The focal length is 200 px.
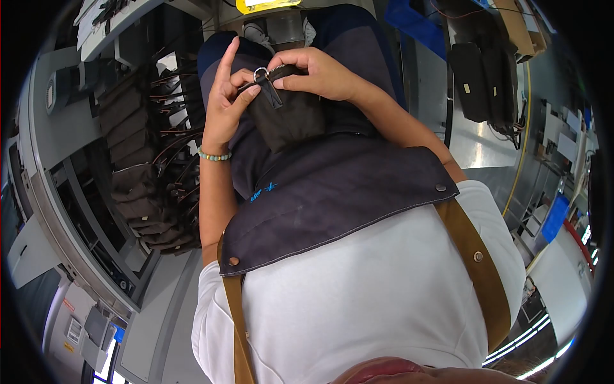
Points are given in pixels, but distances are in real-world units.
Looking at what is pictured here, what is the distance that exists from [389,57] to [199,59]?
0.728 metres

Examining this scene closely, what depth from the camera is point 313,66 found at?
204mm

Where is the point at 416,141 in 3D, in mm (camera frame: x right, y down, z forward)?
(176, -92, 263)

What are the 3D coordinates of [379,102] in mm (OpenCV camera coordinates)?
(105, -135, 237)

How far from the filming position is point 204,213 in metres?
0.320

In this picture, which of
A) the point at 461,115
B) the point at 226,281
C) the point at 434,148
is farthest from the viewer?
the point at 461,115

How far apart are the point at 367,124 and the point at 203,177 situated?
0.989 feet

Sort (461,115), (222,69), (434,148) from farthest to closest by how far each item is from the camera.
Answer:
(461,115)
(434,148)
(222,69)

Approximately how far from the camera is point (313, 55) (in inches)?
7.77

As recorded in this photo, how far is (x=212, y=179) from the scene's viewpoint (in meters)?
0.296

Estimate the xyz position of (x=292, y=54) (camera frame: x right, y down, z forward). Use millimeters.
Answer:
(-14, -182, 197)

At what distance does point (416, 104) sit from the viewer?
0.961 metres

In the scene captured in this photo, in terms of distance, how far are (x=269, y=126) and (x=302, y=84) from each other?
8.2cm

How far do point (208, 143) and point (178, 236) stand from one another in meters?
0.454

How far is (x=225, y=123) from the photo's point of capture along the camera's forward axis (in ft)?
0.776

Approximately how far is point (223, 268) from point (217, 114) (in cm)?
19.7

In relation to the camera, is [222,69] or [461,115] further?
[461,115]

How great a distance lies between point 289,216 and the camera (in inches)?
7.46

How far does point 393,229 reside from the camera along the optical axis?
162 mm

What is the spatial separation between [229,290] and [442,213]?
0.714 feet

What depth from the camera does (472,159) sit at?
49.1 centimetres
